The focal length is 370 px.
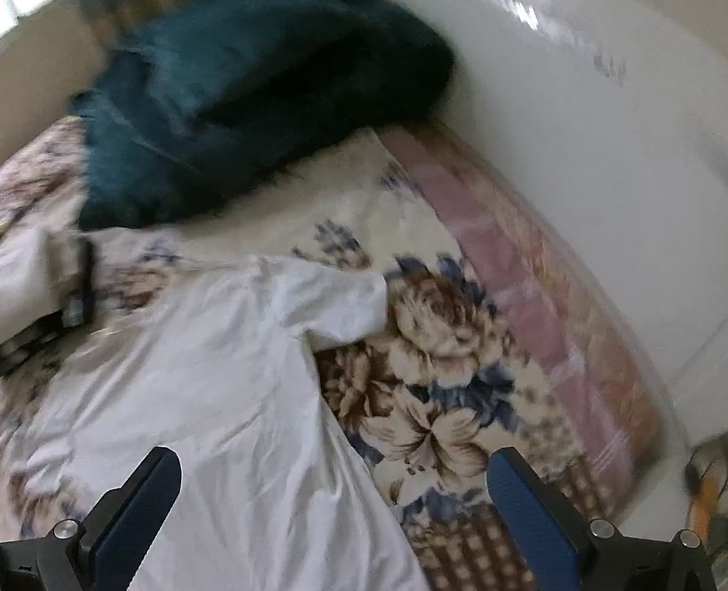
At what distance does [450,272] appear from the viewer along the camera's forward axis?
638mm

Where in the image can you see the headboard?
(633, 191)

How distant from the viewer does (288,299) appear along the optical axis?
1.886 feet

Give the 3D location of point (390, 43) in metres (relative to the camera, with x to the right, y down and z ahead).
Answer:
(0.071, -0.566, 0.673)

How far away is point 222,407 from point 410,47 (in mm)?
820

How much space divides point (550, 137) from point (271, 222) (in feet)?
1.874

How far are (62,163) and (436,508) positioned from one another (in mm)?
1466

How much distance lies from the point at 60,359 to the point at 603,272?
3.404 feet

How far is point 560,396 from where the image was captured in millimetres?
521

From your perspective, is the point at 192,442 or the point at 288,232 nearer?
the point at 192,442

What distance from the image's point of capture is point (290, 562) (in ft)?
1.246

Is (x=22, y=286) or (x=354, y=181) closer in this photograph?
(x=22, y=286)

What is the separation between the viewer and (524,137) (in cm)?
65.0

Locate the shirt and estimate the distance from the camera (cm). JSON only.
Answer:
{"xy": [229, 417], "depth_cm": 49.0}

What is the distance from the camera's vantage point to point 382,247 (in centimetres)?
66.5

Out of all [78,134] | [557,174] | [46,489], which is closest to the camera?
[46,489]

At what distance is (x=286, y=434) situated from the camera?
0.477 metres

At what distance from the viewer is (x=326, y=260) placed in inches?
25.39

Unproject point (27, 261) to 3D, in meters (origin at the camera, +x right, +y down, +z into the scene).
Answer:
(-0.616, -0.091, 0.461)
